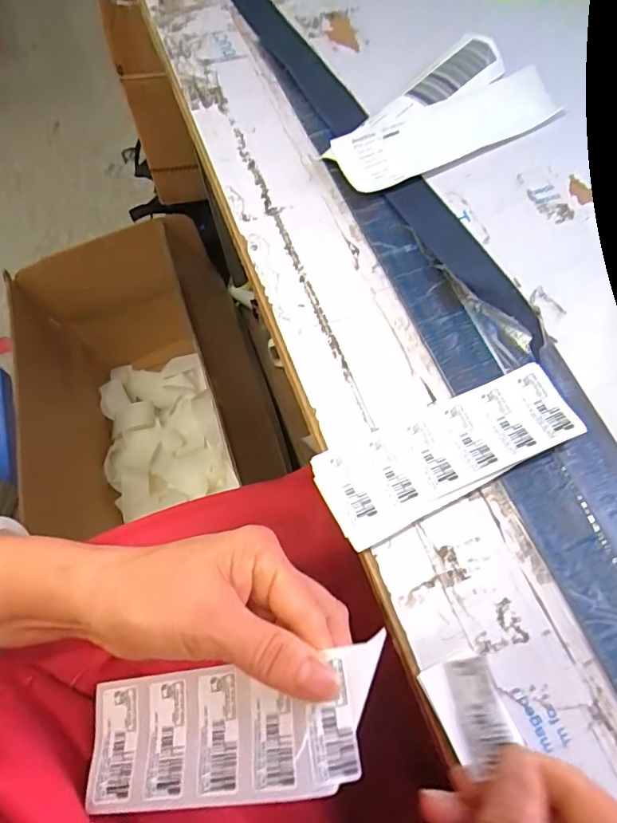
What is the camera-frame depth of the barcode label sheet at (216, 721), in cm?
22.5
